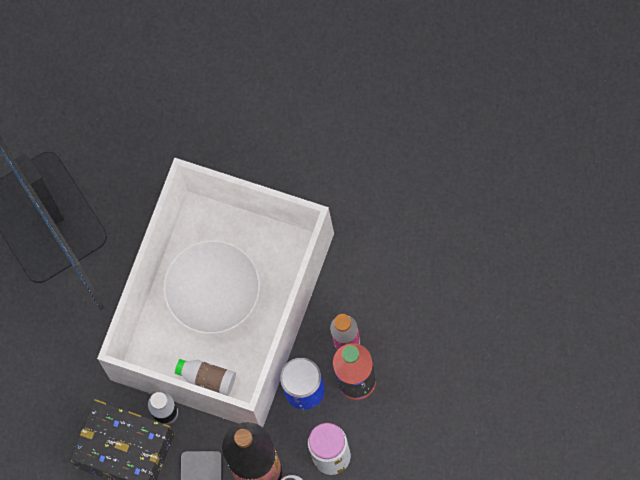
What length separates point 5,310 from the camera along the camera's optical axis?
5325mm

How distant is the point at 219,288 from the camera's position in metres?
5.302

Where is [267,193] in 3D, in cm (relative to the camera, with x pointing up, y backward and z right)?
(8.5, -517.6, -9.6)

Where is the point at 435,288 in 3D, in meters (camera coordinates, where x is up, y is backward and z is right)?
(-0.090, -5.282, 0.215)

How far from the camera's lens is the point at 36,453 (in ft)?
17.210

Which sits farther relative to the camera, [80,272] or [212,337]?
[212,337]

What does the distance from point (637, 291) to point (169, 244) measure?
2.885 ft

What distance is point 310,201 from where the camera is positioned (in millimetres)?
5345

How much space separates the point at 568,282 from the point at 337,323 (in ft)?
1.503

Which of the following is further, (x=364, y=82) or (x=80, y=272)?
(x=364, y=82)

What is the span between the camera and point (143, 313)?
530.3 cm

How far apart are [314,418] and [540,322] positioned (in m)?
0.454

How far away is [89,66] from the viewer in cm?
544.8

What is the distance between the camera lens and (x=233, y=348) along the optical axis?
5273 mm

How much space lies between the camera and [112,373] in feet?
17.065

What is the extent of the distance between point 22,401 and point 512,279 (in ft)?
3.081

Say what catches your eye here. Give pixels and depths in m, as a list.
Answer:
- bottle (163, 408): 5.158 m
